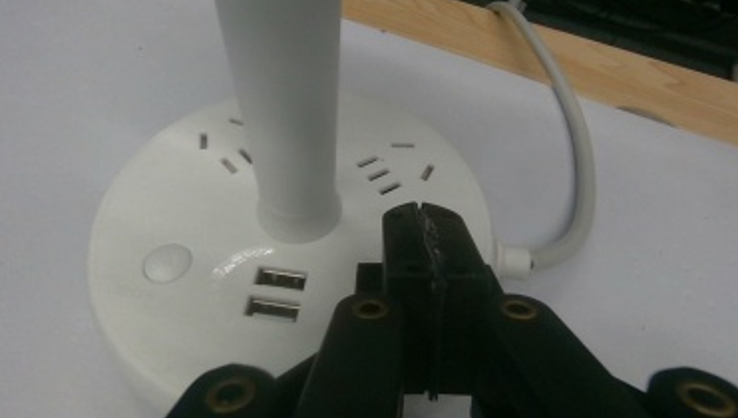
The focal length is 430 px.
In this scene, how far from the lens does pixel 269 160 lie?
10.1 centimetres

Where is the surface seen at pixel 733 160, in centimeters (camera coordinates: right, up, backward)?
(17.5, 2.3, -20.4)

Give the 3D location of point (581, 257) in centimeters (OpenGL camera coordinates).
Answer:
(8.1, -1.8, -16.2)

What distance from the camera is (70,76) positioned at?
0.662 feet

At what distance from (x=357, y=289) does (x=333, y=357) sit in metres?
0.03

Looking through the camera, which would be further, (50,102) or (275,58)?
(50,102)

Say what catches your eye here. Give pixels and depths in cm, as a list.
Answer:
- white stem (279, 100): 8.6 cm
- small round button (168, 261): 11.5 cm

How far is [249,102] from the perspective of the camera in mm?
89

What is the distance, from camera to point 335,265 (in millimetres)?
117

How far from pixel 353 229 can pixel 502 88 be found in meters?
0.14

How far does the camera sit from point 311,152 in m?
0.10

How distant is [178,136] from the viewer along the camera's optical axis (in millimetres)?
143

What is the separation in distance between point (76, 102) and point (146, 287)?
128 mm

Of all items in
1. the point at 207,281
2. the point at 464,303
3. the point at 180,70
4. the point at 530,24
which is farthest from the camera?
the point at 530,24

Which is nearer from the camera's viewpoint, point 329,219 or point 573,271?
point 329,219

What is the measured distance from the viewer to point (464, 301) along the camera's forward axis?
7.5 centimetres

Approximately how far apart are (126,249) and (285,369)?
0.06 m

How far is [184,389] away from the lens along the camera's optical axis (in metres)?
0.10
